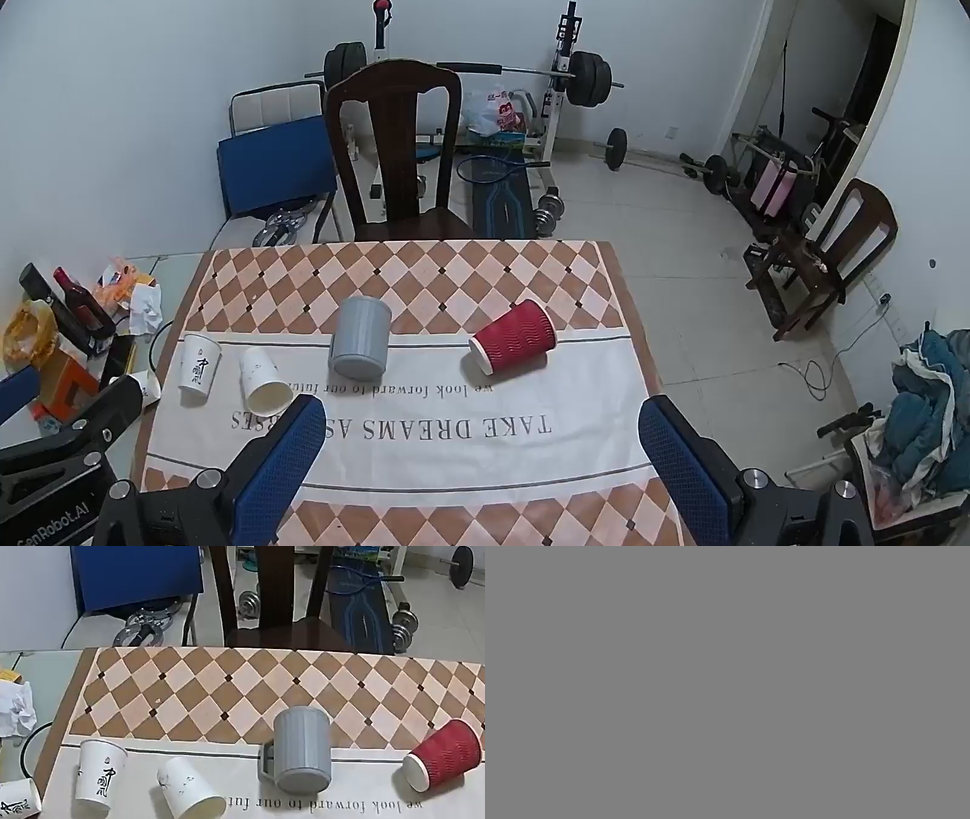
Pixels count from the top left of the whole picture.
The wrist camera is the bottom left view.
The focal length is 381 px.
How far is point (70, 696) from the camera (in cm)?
66.4
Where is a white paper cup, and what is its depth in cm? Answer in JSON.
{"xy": [190, 794], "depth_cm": 46.8}
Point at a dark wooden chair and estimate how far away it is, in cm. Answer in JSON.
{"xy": [276, 554], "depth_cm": 107.7}
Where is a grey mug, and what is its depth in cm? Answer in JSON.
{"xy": [301, 750], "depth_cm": 49.1}
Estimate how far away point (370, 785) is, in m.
0.536
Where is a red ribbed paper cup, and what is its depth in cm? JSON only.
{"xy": [442, 755], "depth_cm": 48.6}
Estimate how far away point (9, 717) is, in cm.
62.3
